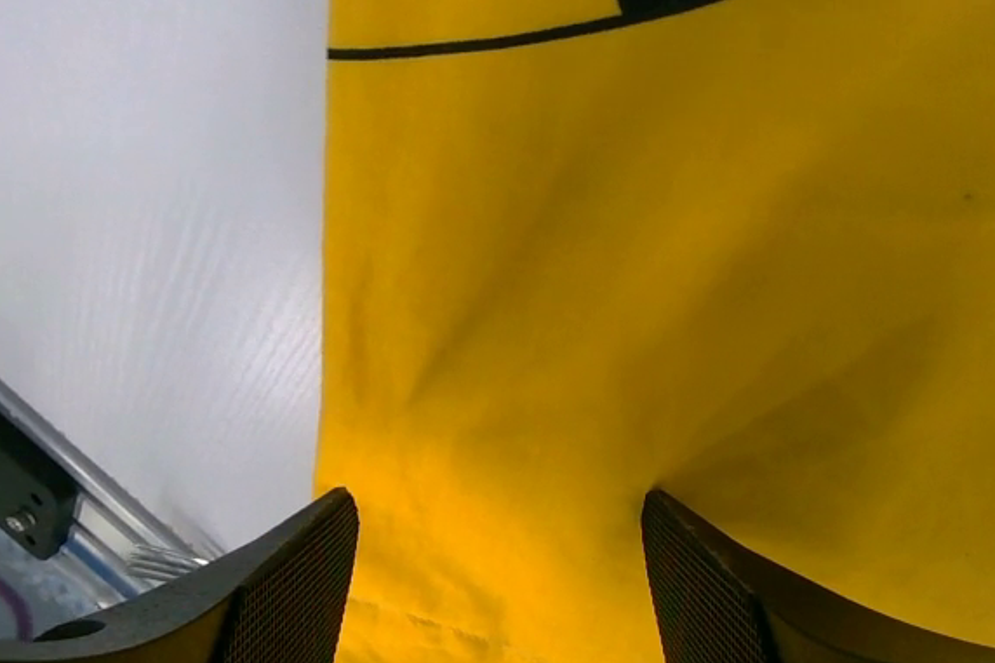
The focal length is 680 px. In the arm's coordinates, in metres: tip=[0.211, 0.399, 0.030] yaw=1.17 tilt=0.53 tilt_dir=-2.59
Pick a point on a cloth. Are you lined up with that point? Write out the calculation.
Cloth: at (646, 310)
Where the gripper would land: (514, 472)
Gap right in the image ≈ 0.026 m
Gap up in the image ≈ 0.046 m
Image right, in the arm's axes = (cos(yaw), sin(yaw)) = (cos(1.17), sin(1.17)) = (0.390, 0.921)
Image up, in the arm's axes = (-sin(yaw), cos(yaw)) = (-0.921, 0.390)
Move = gap right · image right + gap up · image up = 0.026 · (0.390, 0.921) + 0.046 · (-0.921, 0.390) = (-0.032, 0.042) m
Goal = tip + move = (0.211, 0.399) + (-0.032, 0.042) = (0.179, 0.441) m
Length of the move = √((-0.032)² + 0.042²) = 0.053 m
Lined up (within 0.02 m)? 0.053 ≥ 0.02, so no
